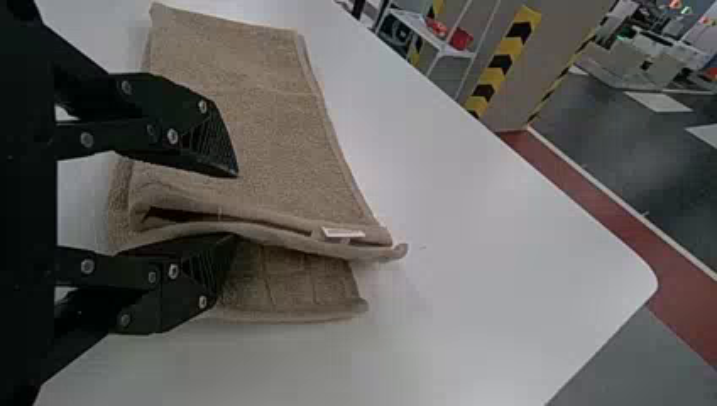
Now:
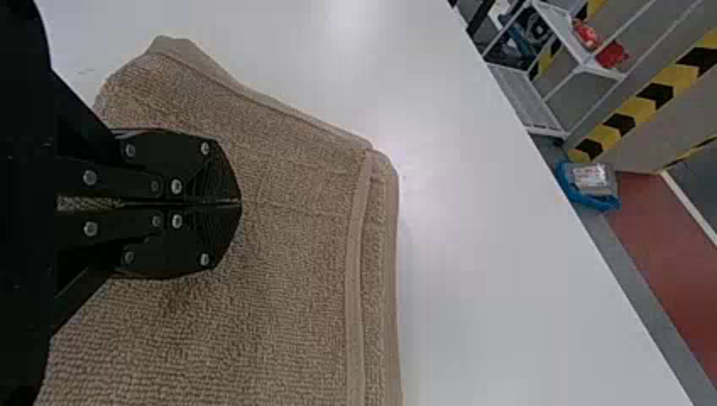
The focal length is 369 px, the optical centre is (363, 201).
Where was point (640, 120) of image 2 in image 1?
[496, 86]
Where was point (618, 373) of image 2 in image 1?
[484, 153]
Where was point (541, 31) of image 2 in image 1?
[404, 34]
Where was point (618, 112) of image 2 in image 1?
[479, 83]
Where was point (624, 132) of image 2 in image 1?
[489, 98]
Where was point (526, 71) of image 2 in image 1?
hidden
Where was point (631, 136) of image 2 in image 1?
[494, 100]
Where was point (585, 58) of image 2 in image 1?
[442, 45]
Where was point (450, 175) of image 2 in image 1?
[362, 78]
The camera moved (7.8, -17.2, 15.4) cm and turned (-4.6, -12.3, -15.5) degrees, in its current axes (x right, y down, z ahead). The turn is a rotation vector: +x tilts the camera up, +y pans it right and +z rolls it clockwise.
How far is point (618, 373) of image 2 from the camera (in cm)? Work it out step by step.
Same point in image 1: (484, 153)
Lens distortion: small
Corrected for the turn = (484, 153) rotated by (4.6, 12.3, 15.5) degrees = (595, 166)
Parallax in y = 166 - 373 = -207 px
Pixels from centre = 166 - 201 = -35 px
Depth = (focal length · move down - pixels from centre · move ahead) / parallax = (369 · (-17.2) - (-35) · 15.4) / (-207) = (-6346.8 - (-539)) / (-207) = -5807.8 / (-207) = 28.1 cm
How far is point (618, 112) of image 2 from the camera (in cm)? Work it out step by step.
Same point in image 1: (479, 83)
Lens distortion: small
Corrected for the turn = (479, 83) rotated by (4.6, 12.3, 15.5) degrees = (615, 87)
Parallax in y = 87 - 112 = -25 px
Pixels from centre = 87 - 201 = -114 px
Depth = (focal length · move down - pixels from centre · move ahead) / parallax = (369 · (-17.2) - (-114) · 15.4) / (-25) = (-6346.8 - (-1755.6)) / (-25) = -4591.2 / (-25) = 183.6 cm
